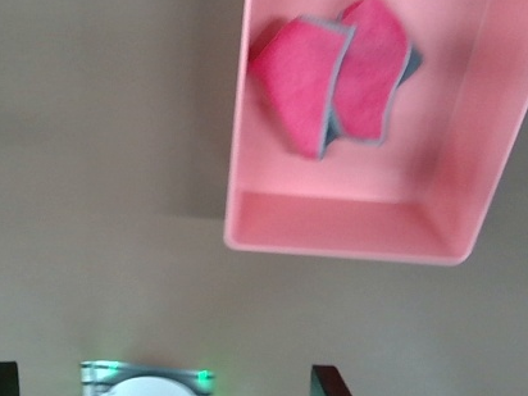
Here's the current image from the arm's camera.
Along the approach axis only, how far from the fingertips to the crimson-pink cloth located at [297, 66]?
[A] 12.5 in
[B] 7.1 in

[A] 12.5 in

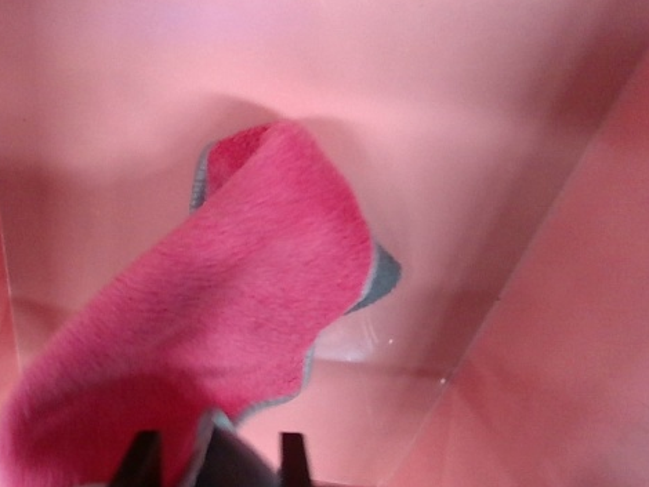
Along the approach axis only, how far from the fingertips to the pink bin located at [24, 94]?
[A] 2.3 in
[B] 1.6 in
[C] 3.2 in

[B] 1.6 in

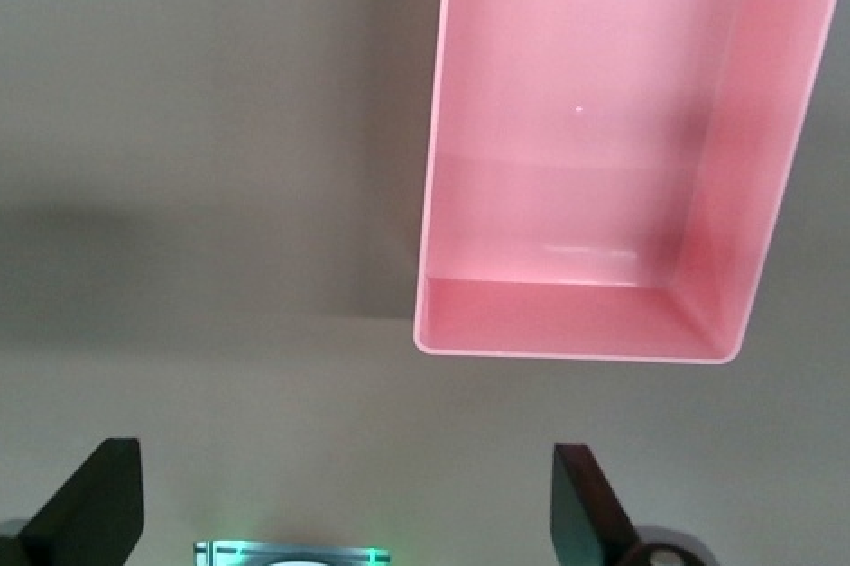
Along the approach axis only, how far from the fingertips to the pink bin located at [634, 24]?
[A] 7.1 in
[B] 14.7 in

[B] 14.7 in

